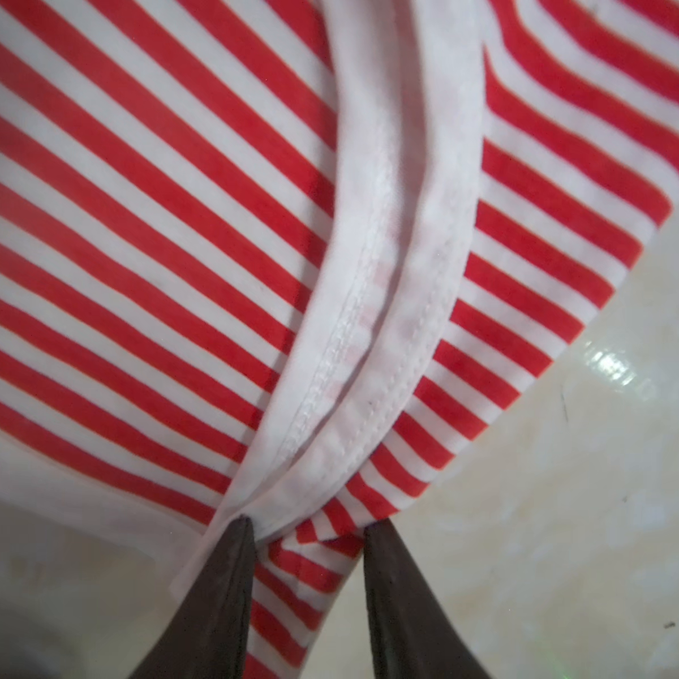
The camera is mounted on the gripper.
<question>Quick one: fingertip distance to the fabric at x=180, y=260?
(A) 113 mm
(B) 71 mm</question>
<answer>B</answer>
